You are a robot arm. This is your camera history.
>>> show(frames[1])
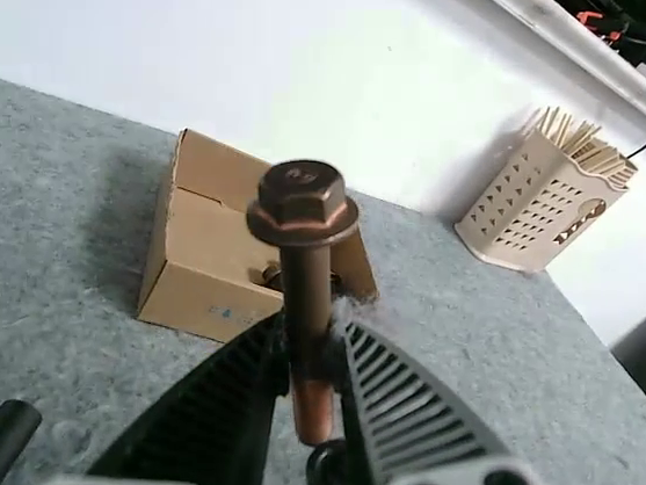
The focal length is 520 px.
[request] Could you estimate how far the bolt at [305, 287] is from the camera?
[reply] 0.103 meters
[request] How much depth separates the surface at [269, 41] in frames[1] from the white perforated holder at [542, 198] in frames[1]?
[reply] 0.144 meters
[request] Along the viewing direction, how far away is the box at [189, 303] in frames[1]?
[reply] 0.299 meters
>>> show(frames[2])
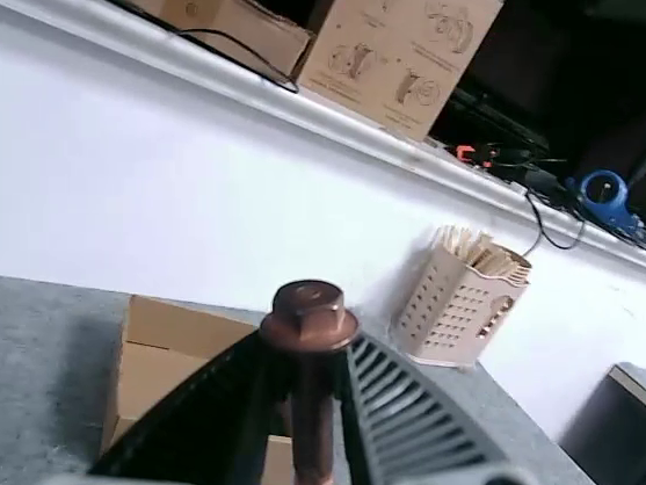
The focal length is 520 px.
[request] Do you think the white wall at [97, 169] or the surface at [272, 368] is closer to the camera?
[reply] the surface at [272, 368]
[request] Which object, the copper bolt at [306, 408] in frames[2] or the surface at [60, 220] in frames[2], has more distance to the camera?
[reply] the surface at [60, 220] in frames[2]
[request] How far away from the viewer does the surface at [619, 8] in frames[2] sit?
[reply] 0.886 meters
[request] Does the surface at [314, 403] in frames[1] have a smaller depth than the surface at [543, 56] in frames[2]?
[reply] yes
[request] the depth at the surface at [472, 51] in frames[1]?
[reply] 0.518 meters
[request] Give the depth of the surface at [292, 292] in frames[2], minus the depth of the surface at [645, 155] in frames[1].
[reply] -0.556 meters
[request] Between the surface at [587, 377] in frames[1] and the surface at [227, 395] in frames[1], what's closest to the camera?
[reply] the surface at [227, 395] in frames[1]
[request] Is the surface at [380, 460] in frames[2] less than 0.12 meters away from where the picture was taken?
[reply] yes
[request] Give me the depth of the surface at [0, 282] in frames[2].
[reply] 0.482 meters
